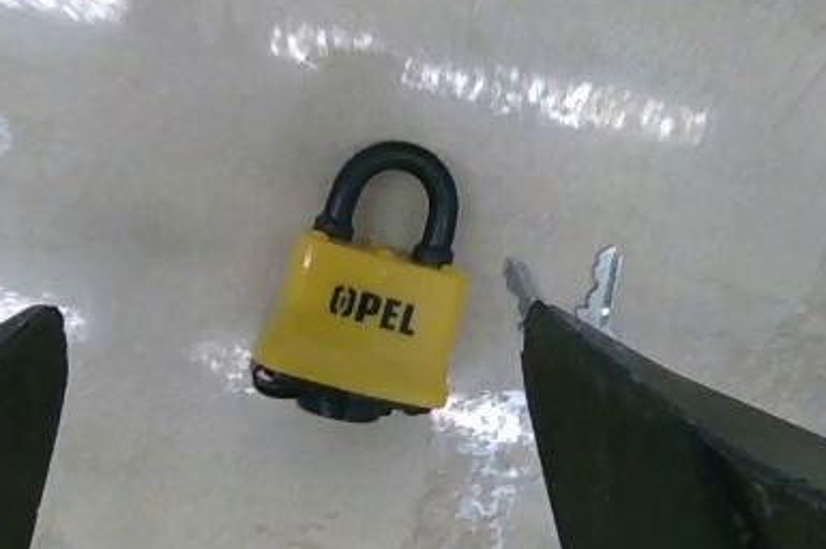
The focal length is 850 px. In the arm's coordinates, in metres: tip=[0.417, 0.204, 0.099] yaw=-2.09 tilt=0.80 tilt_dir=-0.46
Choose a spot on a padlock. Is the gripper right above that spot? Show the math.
Padlock: at (357, 339)
Where the gripper would land: (307, 279)
Offset right in the image: about 0.013 m
Offset up in the image: about -0.015 m
Image right, in the arm's axes = (cos(yaw), sin(yaw)) = (cos(-2.09), sin(-2.09)) = (-0.496, -0.868)
Image up, in the arm's axes = (-sin(yaw), cos(yaw)) = (0.868, -0.496)
Move = offset right * image right + offset up * image up = 0.013 * (-0.496, -0.868) + (-0.015) * (0.868, -0.496) = (-0.019, -0.004) m
Target = tip + move = (0.417, 0.204) + (-0.019, -0.004) = (0.398, 0.200) m
Length of the move = sqrt((-0.019)^2 + (-0.004)^2) = 0.019 m
Lined up (within 0.02 m)? 0.019 < 0.02, so yes
